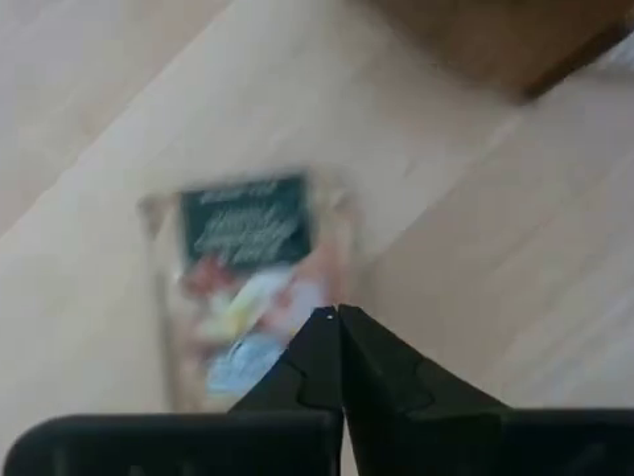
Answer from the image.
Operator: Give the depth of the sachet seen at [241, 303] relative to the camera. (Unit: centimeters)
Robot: 13 centimetres
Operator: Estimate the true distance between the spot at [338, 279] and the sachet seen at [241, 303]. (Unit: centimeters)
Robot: 3 centimetres
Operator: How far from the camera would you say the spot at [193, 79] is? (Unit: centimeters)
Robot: 13 centimetres
